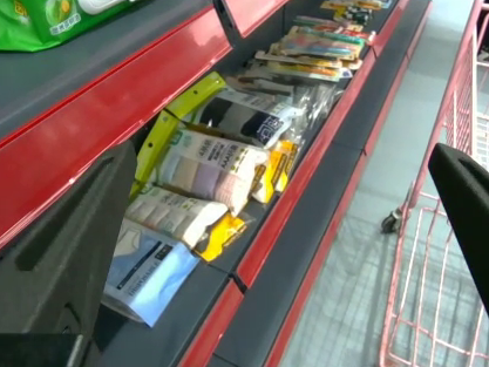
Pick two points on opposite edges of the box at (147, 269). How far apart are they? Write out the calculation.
Real size: about 12.7 cm
Endpoints: (127, 317), (162, 235)
Apparent size = sqrt((162 - 127)^2 + (317 - 235)^2) = 89 px
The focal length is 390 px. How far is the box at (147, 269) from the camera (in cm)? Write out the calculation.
Depth = focal length * real size / apparent size = 390 * 12.7 / 89 = 55.7 cm
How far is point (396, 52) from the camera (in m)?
1.82
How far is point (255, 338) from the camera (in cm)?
91.2
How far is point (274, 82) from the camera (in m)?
0.94
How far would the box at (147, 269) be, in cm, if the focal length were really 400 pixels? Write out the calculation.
Depth = focal length * real size / apparent size = 400 * 12.7 / 89 = 57.1 cm
